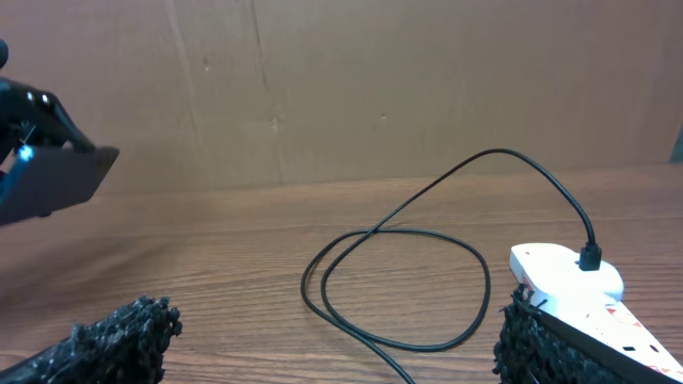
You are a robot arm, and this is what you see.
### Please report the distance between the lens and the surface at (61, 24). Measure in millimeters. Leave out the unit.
589

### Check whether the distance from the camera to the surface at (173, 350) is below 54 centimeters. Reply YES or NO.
YES

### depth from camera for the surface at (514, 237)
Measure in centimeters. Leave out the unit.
43.5

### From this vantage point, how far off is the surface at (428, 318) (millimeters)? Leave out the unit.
333

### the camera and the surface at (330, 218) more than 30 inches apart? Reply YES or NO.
NO

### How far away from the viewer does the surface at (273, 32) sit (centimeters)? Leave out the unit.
55.6

